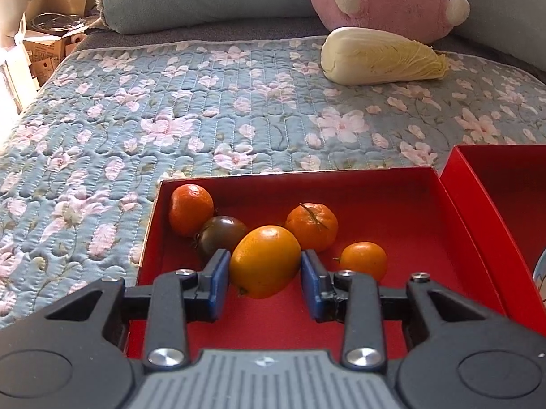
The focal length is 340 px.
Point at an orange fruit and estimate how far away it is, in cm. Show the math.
Position in the image: (311, 222)
Edges: (298, 206), (329, 246)
Size in the image = sqrt((329 - 298)**2 + (246 - 206)**2) = 51 px
Real size ~ 3.8 cm
Depth = focal length * real size / size in the image = 340 * 3.8 / 51 = 25.3 cm
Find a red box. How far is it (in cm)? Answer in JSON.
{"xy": [518, 198], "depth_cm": 28.0}
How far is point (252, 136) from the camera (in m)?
0.365
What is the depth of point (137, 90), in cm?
44.2
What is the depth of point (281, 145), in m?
0.352
